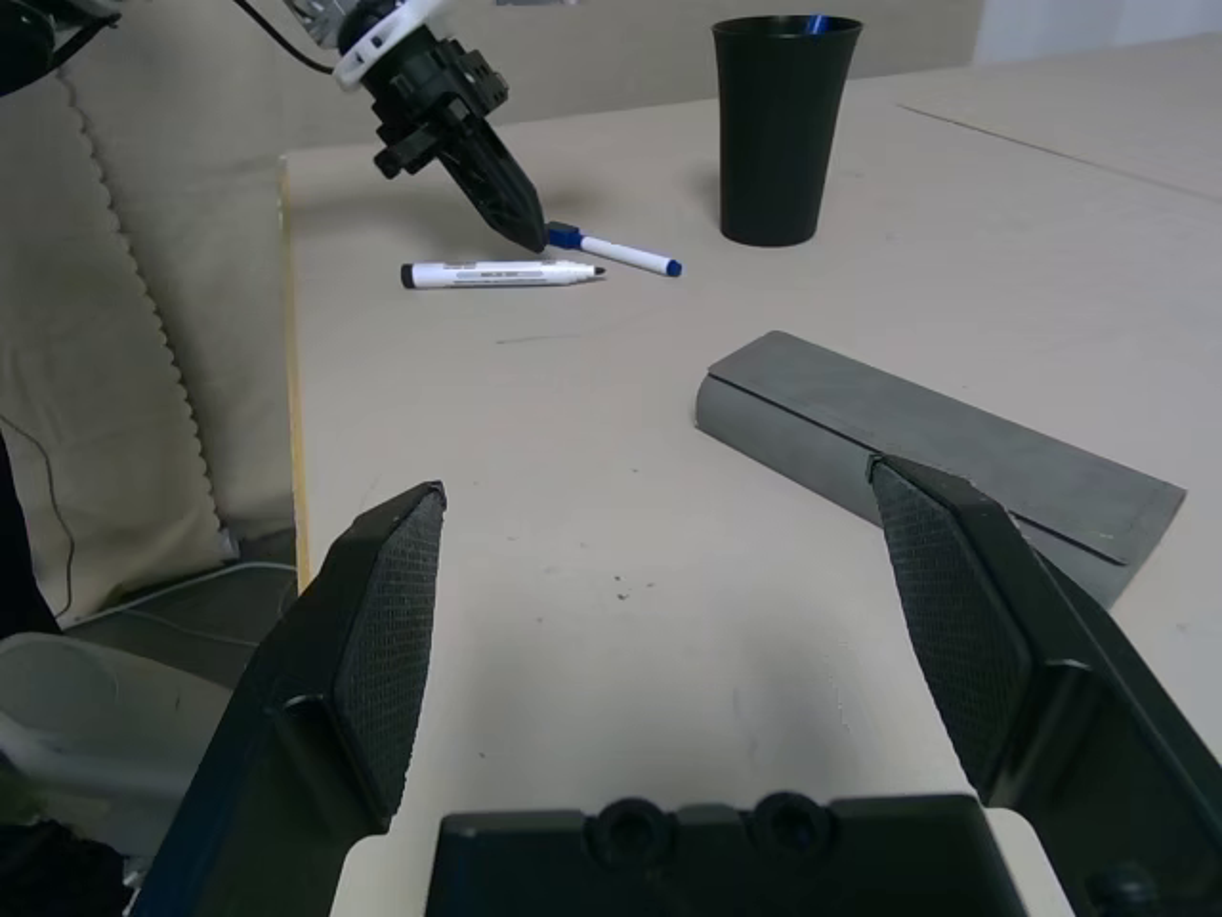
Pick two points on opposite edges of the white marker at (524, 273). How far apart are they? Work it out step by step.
Actual span ≈ 10.9 cm
Opposite edges: (401, 276), (604, 272)
Span in the image = √((604 − 401)² + (276 − 272)²) = 203 px
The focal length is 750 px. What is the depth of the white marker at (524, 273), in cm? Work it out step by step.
Depth = focal length × actual span ÷ span in the image = 750 × 10.9 ÷ 203 = 40.3 cm
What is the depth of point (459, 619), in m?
0.226
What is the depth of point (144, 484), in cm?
106.8
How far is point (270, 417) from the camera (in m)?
1.131
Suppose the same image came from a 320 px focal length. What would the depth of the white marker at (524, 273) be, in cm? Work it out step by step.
Depth = focal length × actual span ÷ span in the image = 320 × 10.9 ÷ 203 = 17.2 cm
